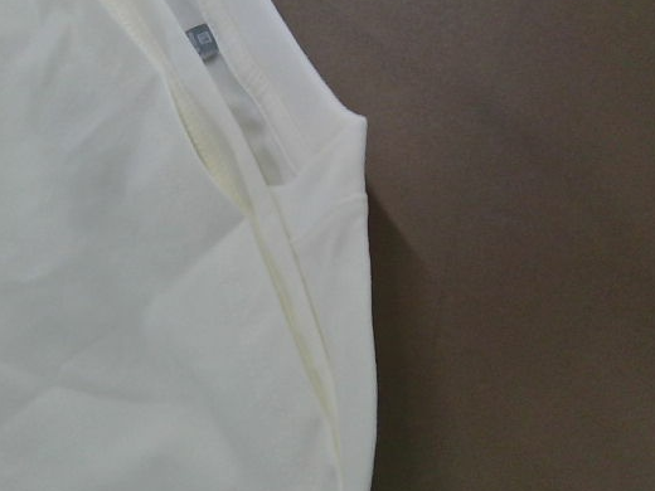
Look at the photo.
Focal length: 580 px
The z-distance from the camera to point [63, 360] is 25 centimeters.
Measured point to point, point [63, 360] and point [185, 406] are 6 centimeters apart.
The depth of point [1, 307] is 25 centimeters.
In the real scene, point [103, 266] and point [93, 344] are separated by 3 centimeters, point to point.
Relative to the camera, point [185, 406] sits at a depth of 23 centimeters.
